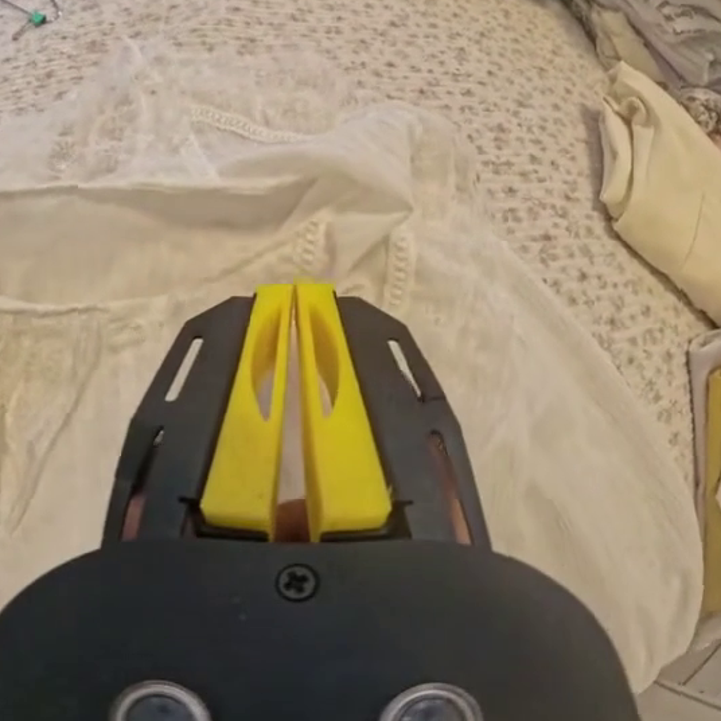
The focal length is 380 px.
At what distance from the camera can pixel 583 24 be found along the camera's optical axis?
406 millimetres

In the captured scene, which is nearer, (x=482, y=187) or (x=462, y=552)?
(x=462, y=552)

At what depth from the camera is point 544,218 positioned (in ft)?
1.008

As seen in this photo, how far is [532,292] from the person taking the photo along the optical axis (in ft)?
0.903

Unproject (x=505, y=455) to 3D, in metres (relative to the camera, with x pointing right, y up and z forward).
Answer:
(0.098, -0.066, 0.249)

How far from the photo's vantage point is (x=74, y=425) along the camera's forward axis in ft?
0.637

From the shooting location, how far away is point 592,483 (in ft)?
0.890

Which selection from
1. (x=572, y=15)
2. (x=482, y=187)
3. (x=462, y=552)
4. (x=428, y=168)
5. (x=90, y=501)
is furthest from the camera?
(x=572, y=15)

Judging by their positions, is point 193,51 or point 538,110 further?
point 538,110

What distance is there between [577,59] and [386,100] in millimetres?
352

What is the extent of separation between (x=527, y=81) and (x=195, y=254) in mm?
423

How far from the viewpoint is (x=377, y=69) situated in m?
0.305

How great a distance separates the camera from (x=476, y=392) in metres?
0.247

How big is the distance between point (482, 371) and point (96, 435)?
251mm

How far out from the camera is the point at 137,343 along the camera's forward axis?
214mm

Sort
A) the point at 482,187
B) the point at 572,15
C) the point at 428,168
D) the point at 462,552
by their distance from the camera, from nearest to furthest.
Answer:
1. the point at 462,552
2. the point at 428,168
3. the point at 482,187
4. the point at 572,15

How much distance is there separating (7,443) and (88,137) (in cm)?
25.2

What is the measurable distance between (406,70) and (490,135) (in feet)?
0.358

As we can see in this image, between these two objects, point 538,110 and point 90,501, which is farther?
point 538,110

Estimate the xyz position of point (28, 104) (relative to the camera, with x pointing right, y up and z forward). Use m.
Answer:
(-0.330, 0.248, 0.221)

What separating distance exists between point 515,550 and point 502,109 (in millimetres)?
398

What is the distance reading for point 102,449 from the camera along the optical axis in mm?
197

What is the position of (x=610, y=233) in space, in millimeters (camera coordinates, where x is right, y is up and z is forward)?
(255, 113, 324)
